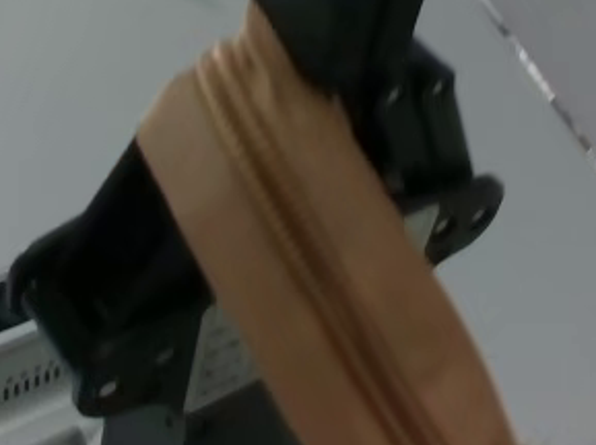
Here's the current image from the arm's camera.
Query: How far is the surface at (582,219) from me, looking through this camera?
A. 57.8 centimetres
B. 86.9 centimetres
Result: B
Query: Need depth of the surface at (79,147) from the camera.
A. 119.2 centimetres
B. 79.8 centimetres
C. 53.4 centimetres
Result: B
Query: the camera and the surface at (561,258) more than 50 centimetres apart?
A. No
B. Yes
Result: B
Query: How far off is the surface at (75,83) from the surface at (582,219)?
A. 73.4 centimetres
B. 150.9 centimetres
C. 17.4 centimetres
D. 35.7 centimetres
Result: D
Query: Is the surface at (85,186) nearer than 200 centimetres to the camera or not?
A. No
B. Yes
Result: B
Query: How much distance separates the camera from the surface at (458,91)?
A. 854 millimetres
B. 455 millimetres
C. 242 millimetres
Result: A
